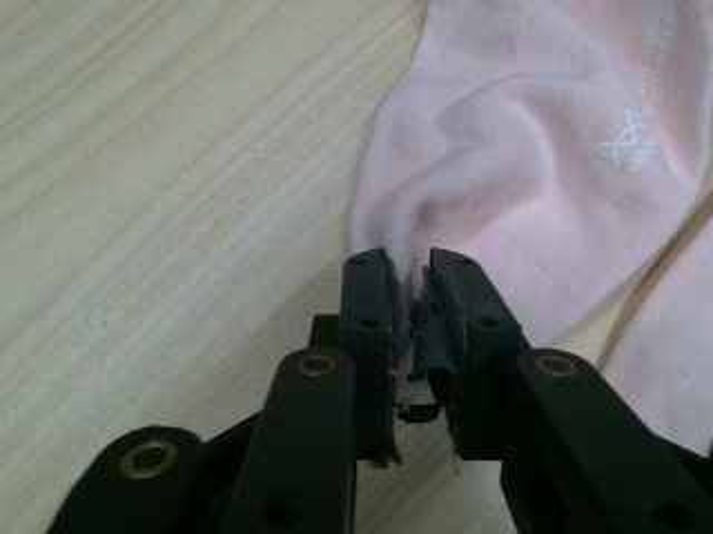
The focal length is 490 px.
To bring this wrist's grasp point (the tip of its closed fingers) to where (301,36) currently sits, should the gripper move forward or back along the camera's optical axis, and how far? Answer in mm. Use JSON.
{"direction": "forward", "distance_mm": 20}

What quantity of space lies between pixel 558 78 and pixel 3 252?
13.7 cm

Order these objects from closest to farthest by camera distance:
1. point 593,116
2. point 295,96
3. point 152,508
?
point 152,508 < point 593,116 < point 295,96

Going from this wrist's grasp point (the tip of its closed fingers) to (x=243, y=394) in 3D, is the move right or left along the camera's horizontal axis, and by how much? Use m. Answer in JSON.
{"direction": "left", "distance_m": 0.037}

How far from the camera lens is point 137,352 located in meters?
0.11

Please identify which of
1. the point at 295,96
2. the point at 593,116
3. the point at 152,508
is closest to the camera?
the point at 152,508

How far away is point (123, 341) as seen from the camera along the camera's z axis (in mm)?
114

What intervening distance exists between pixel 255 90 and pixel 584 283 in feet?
0.31

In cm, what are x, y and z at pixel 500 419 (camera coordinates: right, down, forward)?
(2.3, 2.4, 7.6)

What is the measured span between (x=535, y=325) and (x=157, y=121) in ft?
0.35

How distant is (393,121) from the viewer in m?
0.12

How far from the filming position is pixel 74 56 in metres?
0.13

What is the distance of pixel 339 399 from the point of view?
0.06m

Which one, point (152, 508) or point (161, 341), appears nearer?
point (152, 508)

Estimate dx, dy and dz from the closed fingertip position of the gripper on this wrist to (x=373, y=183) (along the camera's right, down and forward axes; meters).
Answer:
(-0.008, -0.027, 0.000)

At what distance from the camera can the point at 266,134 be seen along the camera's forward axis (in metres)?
0.13

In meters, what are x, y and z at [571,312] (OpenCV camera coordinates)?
(0.045, 0.010, 0.100)

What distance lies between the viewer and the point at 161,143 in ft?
0.41

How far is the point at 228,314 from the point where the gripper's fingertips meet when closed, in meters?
0.04

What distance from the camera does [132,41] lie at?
0.13 metres

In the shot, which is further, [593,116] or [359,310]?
[593,116]

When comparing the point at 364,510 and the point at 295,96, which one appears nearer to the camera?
the point at 364,510

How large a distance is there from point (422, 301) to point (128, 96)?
0.317 feet

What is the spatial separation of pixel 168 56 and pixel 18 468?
10.8cm

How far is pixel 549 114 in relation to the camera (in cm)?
10.5

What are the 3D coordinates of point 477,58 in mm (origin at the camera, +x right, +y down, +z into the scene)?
(33, -56, 130)

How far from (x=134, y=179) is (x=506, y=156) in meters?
0.09
